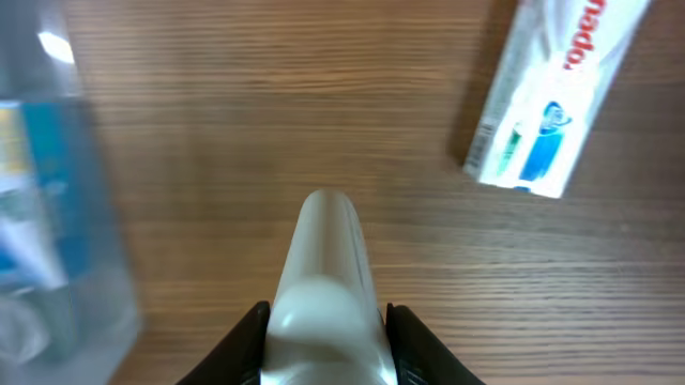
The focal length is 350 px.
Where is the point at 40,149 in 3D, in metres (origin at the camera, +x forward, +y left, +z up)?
(0.196, 0.170, 0.024)

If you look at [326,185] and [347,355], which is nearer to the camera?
[347,355]

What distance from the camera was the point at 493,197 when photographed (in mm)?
226

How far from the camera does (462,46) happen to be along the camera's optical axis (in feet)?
0.642

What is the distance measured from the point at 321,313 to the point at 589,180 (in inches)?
8.71

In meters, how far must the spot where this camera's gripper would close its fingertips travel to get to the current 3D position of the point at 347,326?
0.016

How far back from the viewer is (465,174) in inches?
8.68

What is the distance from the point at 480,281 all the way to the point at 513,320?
0.149ft

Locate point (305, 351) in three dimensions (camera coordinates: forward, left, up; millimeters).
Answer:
(78, 8, -36)

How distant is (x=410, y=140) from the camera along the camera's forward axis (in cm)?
21.3

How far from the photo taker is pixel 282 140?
21.3 cm

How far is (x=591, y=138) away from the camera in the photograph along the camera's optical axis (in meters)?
0.214

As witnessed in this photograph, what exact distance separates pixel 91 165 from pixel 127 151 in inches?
1.02

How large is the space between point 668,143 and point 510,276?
0.127 m

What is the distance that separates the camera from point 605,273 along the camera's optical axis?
0.246 meters

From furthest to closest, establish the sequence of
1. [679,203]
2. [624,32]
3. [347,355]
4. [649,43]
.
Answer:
[679,203] → [649,43] → [624,32] → [347,355]

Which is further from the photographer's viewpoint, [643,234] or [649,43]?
[643,234]

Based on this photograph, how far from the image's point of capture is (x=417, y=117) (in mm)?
209

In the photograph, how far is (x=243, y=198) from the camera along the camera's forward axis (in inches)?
8.84

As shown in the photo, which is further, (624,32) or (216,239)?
(216,239)

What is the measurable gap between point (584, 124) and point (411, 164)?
3.71 inches

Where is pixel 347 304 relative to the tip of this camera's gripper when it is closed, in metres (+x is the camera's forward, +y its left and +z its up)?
(-0.014, -0.002, 0.009)

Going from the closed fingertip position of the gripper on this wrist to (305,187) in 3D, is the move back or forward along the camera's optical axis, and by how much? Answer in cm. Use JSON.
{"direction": "forward", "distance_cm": 12.8}

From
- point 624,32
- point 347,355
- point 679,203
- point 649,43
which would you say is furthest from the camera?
point 679,203

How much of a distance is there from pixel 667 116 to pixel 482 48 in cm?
12.4

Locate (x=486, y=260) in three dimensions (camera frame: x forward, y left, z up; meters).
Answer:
(0.241, -0.102, -0.048)

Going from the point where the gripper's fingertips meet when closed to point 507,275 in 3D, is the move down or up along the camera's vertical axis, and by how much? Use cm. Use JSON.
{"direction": "down", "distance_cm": 2.5}
